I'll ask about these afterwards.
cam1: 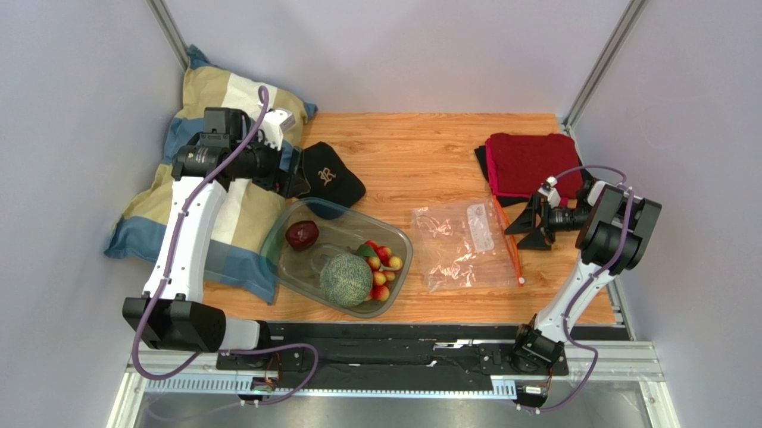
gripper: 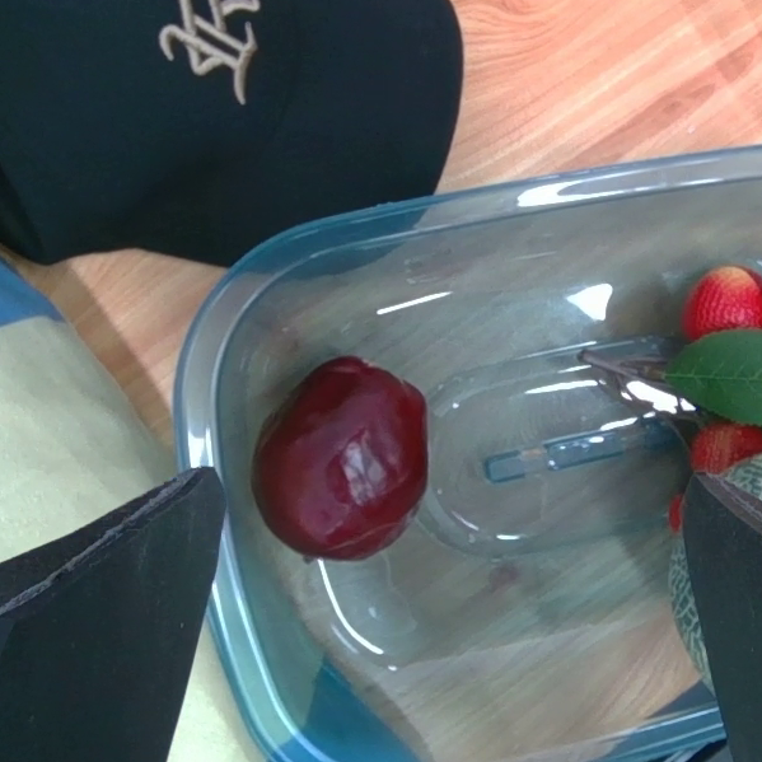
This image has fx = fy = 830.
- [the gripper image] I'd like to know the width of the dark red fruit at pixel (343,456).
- Around 2.8 inches, I'd say.
